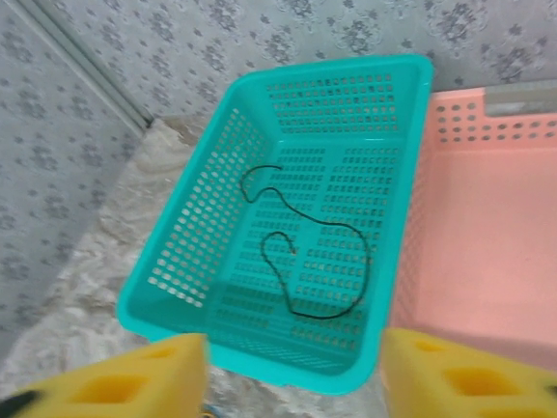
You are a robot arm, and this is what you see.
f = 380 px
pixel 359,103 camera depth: 46.5 cm
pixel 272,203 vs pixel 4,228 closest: pixel 272,203
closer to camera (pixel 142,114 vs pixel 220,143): pixel 220,143
